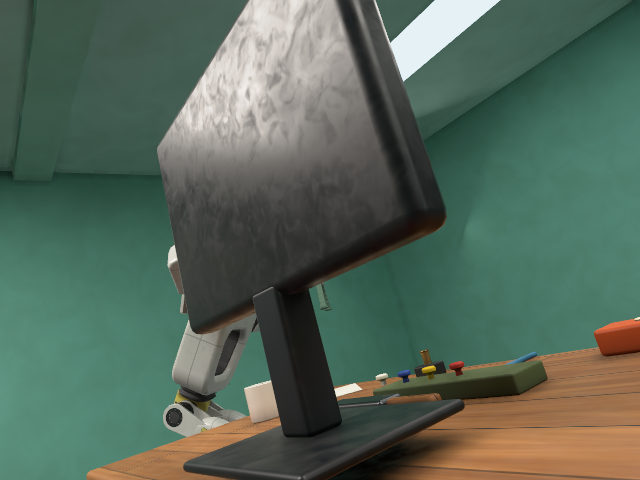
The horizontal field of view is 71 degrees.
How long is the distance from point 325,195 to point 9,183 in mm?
4848

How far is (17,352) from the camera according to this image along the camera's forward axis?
3896 millimetres

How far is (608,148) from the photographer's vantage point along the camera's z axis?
452.0 centimetres

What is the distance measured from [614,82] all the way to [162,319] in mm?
5163

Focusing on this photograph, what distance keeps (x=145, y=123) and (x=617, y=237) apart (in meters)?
4.737

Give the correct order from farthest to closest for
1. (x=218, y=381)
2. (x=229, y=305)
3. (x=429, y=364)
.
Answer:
(x=218, y=381) → (x=429, y=364) → (x=229, y=305)

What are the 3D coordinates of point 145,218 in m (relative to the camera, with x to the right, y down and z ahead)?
(-1.931, -0.238, 4.964)

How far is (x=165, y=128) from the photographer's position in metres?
4.326

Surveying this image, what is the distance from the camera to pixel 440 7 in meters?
3.646

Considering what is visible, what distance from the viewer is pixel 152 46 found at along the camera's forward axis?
3255 mm

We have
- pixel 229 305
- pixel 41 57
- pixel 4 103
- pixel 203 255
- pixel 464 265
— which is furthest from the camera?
pixel 464 265

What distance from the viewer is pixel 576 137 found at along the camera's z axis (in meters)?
4.746

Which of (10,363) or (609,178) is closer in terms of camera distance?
(10,363)

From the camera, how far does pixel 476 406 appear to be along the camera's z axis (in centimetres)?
71.1

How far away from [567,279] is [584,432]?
16.641 feet

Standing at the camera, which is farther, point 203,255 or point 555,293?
point 555,293

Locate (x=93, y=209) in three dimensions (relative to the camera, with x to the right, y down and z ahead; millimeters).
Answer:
(-2359, -318, 4673)

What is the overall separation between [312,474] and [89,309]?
14.849 ft

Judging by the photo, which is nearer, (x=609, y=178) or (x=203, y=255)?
(x=203, y=255)

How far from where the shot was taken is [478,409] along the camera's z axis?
68.7 cm

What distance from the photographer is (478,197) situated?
5684mm

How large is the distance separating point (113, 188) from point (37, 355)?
6.027 feet

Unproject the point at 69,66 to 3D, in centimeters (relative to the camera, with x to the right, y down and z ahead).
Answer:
(-172.9, -119.7, 309.6)
